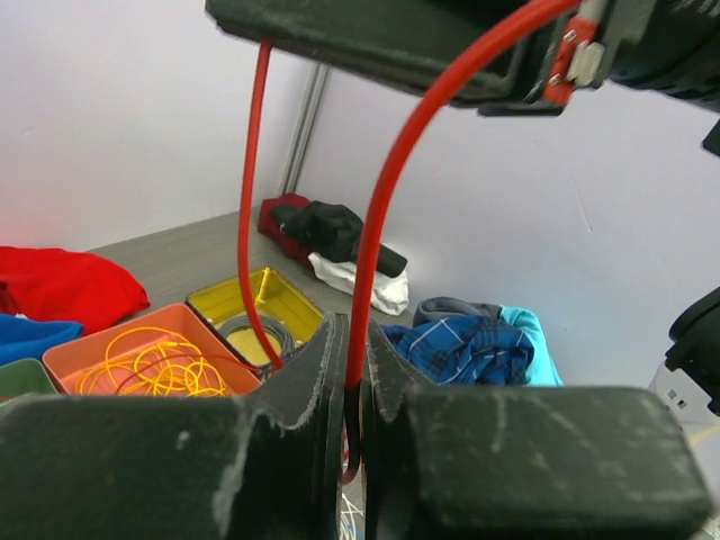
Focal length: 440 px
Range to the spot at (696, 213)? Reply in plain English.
Somewhere near 24.4 in.
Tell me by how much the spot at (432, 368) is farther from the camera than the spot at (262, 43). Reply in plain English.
Just about 20.9 in.
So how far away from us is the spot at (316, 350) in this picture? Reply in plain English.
Somewhere near 4.2 in.
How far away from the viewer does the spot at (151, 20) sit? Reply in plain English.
The depth is 23.5 in.
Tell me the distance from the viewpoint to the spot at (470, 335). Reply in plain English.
The camera is 26.3 in from the spot at (470, 335).
